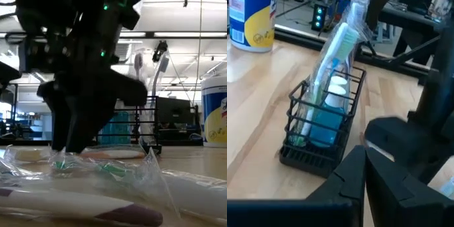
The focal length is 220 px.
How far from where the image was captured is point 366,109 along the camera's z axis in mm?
471

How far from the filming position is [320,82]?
215 millimetres

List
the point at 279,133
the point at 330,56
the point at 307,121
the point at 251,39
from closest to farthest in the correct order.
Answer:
the point at 330,56, the point at 307,121, the point at 279,133, the point at 251,39

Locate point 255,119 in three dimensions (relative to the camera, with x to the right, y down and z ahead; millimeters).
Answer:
(-140, 9, 359)

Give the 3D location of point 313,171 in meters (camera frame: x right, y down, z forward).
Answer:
(-0.037, 0.079, 0.292)

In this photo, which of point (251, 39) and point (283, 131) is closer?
point (283, 131)

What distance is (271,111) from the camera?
15.20 inches

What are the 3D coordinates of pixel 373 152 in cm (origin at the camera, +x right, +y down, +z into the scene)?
(1.5, 1.8, 9.8)

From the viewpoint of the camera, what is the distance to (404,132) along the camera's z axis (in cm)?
21.7

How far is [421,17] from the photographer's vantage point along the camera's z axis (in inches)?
40.56

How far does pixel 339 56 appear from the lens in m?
0.181

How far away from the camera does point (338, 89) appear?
283 millimetres

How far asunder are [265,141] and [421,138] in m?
0.224

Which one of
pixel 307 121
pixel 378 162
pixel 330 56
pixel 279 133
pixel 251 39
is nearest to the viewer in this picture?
pixel 378 162

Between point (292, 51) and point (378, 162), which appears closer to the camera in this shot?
point (378, 162)

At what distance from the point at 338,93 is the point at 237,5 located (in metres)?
0.408

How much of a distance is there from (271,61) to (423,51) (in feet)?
1.639

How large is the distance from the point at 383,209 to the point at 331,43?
14.0 centimetres

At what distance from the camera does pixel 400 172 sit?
0.076 meters

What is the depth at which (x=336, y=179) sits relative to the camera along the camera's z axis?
0.070m

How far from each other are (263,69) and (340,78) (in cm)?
27.2

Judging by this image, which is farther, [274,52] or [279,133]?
[274,52]

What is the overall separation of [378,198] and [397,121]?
0.545 ft
